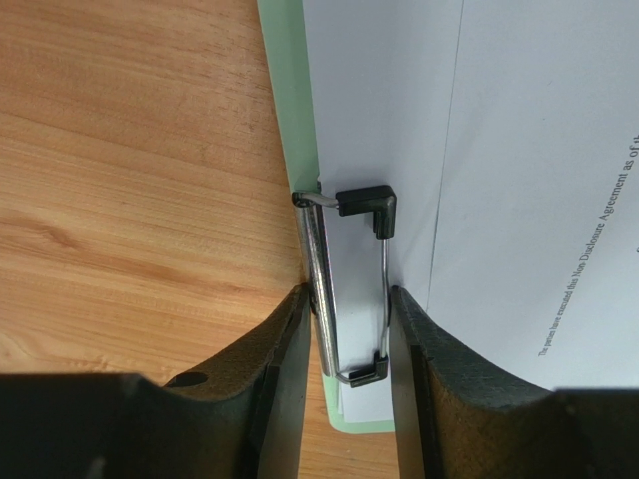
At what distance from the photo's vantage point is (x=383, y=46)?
0.095 metres

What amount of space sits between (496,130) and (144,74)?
8.6 centimetres

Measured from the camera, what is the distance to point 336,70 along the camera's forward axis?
0.327ft

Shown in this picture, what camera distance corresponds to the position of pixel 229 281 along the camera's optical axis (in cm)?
15.4

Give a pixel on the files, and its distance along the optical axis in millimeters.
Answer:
(571, 150), 108 millimeters

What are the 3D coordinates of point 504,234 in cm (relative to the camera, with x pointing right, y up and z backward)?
(5.7, 0.2, -12.9)

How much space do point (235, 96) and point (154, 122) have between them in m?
0.023

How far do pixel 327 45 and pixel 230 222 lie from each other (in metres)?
0.062

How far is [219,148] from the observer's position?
0.384 feet

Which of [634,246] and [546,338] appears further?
[546,338]

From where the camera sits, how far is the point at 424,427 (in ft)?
0.222

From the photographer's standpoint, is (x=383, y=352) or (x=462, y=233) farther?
(x=383, y=352)

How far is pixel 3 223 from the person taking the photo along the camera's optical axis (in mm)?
141

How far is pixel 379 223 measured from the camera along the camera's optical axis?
12.3cm

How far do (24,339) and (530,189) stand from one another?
0.202m

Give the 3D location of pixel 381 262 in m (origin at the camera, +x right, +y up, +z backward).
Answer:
(0.020, -0.007, -0.138)

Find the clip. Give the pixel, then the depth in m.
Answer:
(319, 269), 0.136 m

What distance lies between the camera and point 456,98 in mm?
101

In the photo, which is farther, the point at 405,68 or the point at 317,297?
the point at 317,297
